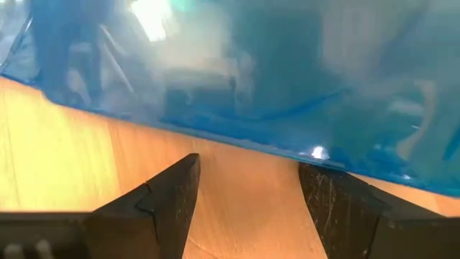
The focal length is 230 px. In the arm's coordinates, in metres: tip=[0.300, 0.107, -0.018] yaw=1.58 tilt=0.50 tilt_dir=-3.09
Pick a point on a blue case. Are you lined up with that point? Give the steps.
Blue case: at (312, 81)
Going straight down, the gripper lands at: (251, 169)
Gap right in the picture ≈ 0.028 m
Gap up in the picture ≈ 0.041 m
Picture right, in the arm's axes = (cos(yaw), sin(yaw)) = (cos(1.58), sin(1.58)) = (-0.009, 1.000)
Picture up, in the arm's axes = (-sin(yaw), cos(yaw)) = (-1.000, -0.009)
Move = gap right * picture right + gap up * picture up = 0.028 * (-0.009, 1.000) + 0.041 * (-1.000, -0.009) = (-0.041, 0.028) m
New position = tip + move = (0.300, 0.107) + (-0.041, 0.028) = (0.259, 0.135) m
Length of the move = sqrt((-0.041)^2 + 0.028^2) = 0.050 m
Lined up (within 0.02 m)? 0.050 >= 0.02, so no
